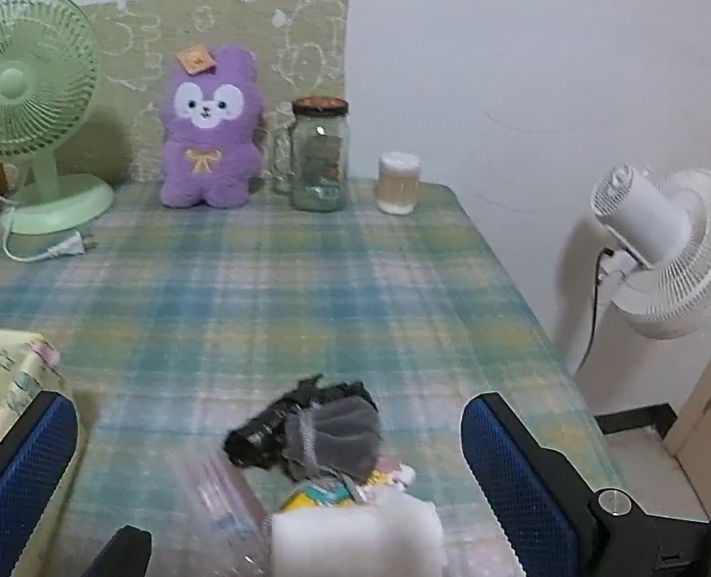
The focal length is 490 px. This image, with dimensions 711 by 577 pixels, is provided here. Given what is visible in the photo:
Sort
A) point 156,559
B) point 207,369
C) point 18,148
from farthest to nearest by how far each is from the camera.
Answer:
point 18,148 > point 207,369 > point 156,559

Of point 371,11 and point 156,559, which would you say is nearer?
point 156,559

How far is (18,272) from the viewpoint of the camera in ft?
1.512

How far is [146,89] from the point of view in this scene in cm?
62.6

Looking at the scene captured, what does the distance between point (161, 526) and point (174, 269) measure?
0.988ft

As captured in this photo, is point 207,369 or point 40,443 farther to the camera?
point 207,369

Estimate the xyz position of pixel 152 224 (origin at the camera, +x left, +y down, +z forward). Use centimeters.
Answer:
(25.4, -7.9, 57.9)

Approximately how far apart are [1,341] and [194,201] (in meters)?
0.410

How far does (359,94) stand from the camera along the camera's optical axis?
67.7 centimetres

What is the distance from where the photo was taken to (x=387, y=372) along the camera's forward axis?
397mm

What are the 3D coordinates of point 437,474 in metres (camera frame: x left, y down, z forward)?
(-0.058, 0.125, 0.315)

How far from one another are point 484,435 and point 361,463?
17.0 centimetres

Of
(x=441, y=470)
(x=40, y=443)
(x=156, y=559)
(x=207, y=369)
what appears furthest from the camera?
(x=207, y=369)

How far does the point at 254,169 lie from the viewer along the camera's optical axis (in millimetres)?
631

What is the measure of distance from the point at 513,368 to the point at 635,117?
61.6cm

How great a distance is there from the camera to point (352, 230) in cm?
60.2

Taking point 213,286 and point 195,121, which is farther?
point 195,121

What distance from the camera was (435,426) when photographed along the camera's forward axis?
0.352 metres

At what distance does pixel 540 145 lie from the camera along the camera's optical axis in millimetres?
754

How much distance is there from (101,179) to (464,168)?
1.844 feet

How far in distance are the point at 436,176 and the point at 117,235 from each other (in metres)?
0.483

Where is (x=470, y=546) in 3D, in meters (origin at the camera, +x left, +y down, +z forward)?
(-0.077, 0.158, 0.270)

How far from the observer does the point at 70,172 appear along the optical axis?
671 mm
